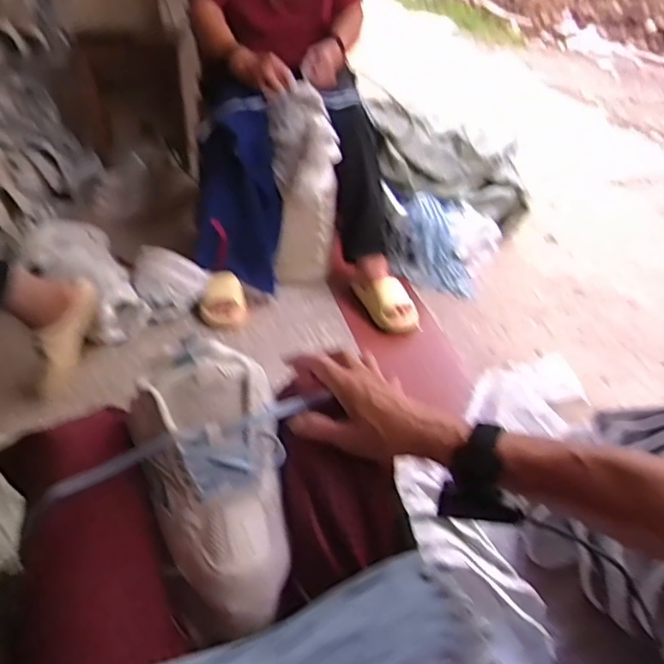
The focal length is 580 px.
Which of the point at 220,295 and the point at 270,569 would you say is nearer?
the point at 270,569

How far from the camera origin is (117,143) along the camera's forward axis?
6.333ft

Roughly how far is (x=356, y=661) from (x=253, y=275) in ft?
3.56

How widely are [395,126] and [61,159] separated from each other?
1.03m

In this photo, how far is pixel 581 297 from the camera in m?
1.64

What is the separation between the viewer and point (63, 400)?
3.766 ft

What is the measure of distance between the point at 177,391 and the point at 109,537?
0.13 metres

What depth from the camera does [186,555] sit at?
47.8 centimetres

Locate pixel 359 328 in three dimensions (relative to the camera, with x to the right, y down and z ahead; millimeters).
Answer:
(67, -9, 1397)

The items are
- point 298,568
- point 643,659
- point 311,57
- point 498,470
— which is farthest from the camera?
point 311,57

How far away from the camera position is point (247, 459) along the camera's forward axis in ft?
1.63

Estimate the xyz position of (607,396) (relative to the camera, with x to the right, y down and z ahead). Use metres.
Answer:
(0.642, 0.151, 1.351)

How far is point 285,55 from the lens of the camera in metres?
1.45

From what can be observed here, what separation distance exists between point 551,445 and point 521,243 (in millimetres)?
1505

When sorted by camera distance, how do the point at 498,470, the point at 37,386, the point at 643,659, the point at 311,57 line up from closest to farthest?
the point at 498,470, the point at 643,659, the point at 37,386, the point at 311,57

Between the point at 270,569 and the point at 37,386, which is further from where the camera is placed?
the point at 37,386

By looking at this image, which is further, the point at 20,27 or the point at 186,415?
the point at 20,27

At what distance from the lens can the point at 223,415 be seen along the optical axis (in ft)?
1.63

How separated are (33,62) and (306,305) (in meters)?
1.09

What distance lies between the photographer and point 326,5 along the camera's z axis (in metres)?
1.40

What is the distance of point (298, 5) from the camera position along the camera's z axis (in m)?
1.40

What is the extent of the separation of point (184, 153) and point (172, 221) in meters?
0.30

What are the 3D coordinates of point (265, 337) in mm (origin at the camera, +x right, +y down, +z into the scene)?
(-154, 13, 1348)
